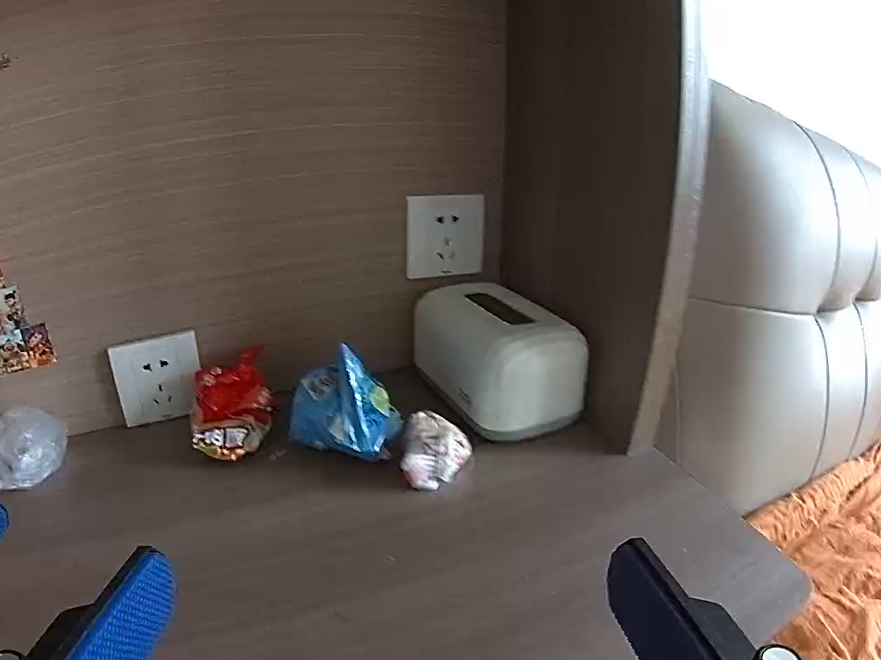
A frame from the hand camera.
**Question:** Consider two statements: the cream toaster is to the right of the red snack wrapper at (230,417), and the cream toaster is to the left of the red snack wrapper at (230,417). Which statement fails, the first claim or the second claim?
**Answer:** the second claim

**Question:** If this photo were mirrored left-to-right, would the red snack wrapper at (230,417) then appear to the right of the cream toaster?
**Answer:** yes

